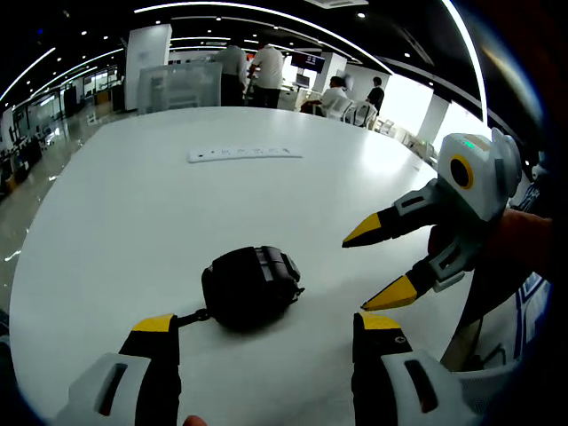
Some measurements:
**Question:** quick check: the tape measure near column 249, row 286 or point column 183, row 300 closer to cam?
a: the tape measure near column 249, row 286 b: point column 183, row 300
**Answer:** a

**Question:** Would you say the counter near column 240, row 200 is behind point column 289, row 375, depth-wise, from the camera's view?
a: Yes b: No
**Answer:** a

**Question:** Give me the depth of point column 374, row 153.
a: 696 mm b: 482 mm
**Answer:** a

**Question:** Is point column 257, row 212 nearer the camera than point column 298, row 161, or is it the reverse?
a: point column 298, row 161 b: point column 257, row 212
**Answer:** b

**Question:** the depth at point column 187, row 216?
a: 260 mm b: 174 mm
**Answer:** a

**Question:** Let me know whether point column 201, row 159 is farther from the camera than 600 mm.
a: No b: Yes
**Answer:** a

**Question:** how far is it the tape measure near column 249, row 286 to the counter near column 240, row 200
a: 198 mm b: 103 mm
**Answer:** a

